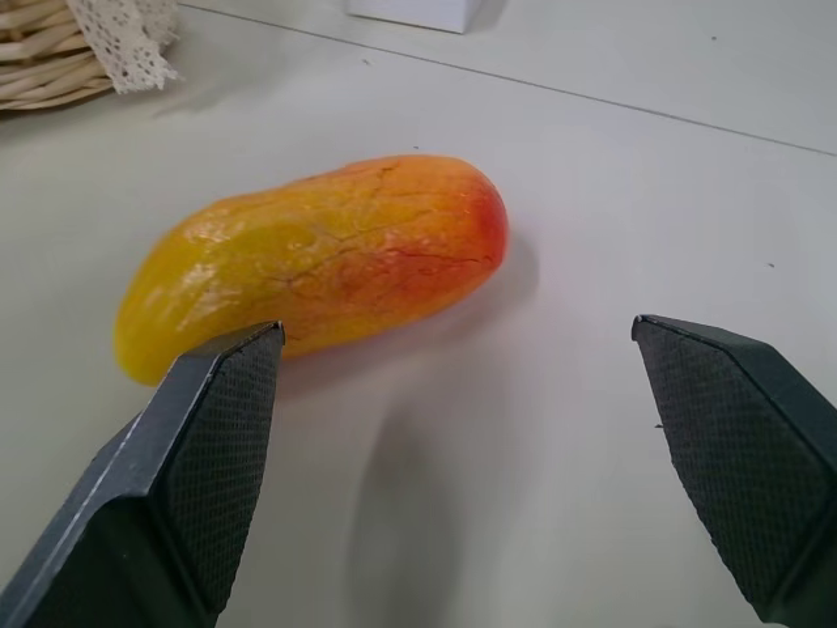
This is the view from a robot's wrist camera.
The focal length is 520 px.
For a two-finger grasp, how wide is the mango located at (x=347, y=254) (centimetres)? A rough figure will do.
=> about 4 cm
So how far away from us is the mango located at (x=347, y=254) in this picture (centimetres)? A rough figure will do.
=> about 12 cm
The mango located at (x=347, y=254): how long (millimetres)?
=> about 106 mm
